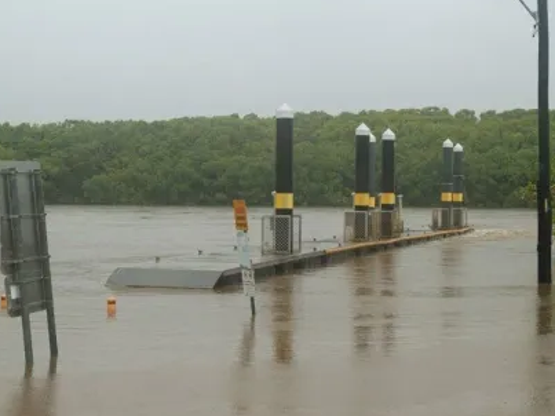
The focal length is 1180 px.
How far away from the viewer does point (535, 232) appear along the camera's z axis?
4682cm

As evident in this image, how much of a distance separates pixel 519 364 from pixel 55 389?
447 centimetres

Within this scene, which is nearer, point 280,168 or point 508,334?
point 508,334

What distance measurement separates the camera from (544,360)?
11729 millimetres

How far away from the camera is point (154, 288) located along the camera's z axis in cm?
1966

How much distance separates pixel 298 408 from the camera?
30.2ft

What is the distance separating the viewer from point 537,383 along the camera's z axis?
406 inches

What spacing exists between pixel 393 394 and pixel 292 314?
6273 millimetres

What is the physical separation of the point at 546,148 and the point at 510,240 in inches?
766

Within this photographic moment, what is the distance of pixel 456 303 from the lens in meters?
17.6

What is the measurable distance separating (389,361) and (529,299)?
699 cm

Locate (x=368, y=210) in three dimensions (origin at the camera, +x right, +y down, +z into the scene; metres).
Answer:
(2.61, 0.06, 33.85)

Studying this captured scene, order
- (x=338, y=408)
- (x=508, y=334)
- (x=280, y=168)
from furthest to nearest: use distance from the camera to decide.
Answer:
(x=280, y=168) → (x=508, y=334) → (x=338, y=408)

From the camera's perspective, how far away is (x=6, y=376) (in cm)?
1084

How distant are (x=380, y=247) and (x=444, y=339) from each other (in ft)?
60.8

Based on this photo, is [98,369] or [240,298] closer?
[98,369]

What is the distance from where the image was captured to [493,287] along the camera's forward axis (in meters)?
20.5

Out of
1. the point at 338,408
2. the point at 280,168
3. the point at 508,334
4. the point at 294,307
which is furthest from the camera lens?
the point at 280,168

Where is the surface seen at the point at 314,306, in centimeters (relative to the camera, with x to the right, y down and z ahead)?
(54, 143, 1716)

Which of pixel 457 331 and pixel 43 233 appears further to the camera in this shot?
pixel 457 331

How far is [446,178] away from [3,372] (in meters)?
35.8

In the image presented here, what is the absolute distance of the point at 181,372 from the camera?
36.3ft

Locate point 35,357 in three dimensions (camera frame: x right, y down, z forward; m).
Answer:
(-2.47, 1.52, 12.02)
